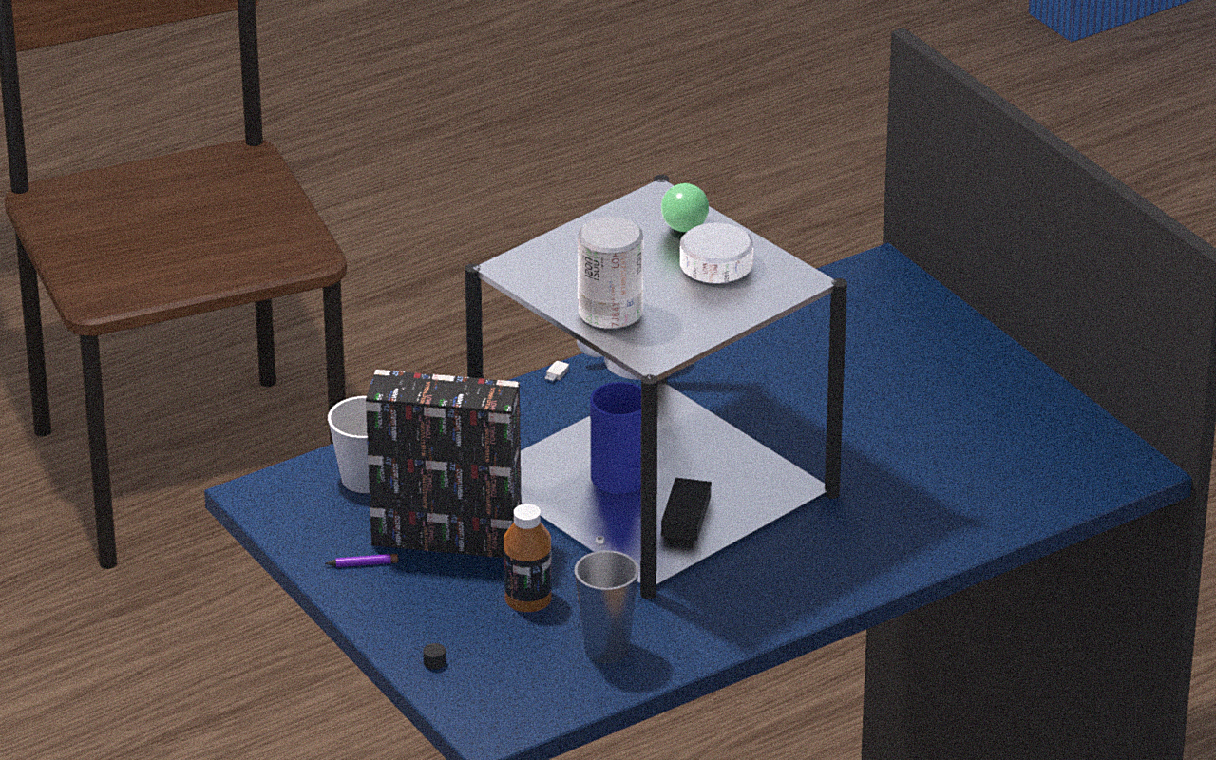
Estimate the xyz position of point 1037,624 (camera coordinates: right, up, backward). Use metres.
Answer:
(0.560, -0.319, -5.516)

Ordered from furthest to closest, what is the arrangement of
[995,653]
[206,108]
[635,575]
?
[206,108], [995,653], [635,575]

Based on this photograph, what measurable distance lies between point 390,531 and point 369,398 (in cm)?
18.9

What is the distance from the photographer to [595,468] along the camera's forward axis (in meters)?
5.064

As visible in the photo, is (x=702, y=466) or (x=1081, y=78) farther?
(x=1081, y=78)

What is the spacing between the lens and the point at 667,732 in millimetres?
6192

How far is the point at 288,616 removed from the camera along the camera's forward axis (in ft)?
21.074

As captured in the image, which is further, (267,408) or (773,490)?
(267,408)

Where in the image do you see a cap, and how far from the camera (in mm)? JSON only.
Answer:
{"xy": [434, 655], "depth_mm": 4792}

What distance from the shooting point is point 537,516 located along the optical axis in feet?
15.857

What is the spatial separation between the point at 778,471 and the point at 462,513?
1.343 ft

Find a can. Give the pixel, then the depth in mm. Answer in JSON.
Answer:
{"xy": [716, 253], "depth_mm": 4893}

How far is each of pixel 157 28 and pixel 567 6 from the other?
30.28 inches

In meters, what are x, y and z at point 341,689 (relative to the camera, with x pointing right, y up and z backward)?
(-0.395, -0.458, -6.277)

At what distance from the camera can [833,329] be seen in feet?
16.184

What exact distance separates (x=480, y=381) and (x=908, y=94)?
80.3cm

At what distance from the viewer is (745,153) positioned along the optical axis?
7527 millimetres

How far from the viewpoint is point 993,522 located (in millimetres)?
5029

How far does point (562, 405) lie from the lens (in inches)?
205.99
